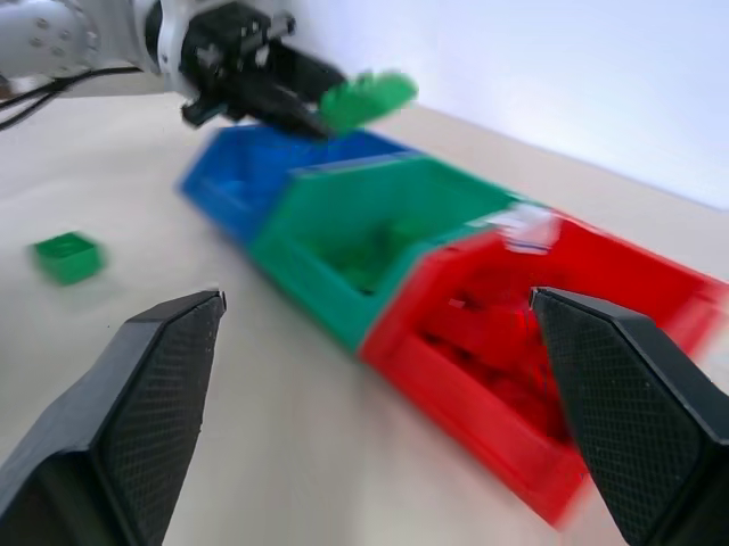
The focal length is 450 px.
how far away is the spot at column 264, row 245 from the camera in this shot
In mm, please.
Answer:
Looking through the camera, the spot at column 264, row 245 is about 304 millimeters away.
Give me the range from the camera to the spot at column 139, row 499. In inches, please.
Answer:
The distance between the lens and the spot at column 139, row 499 is 2.5 inches.
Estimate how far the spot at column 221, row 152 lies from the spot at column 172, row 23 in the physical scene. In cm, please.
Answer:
A straight line from the spot at column 172, row 23 to the spot at column 221, row 152 would be 12.2 centimeters long.
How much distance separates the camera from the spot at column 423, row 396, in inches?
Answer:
The spot at column 423, row 396 sits 9.5 inches from the camera.
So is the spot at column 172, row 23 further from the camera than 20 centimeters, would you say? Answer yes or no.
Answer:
yes
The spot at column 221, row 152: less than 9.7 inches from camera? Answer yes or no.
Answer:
no
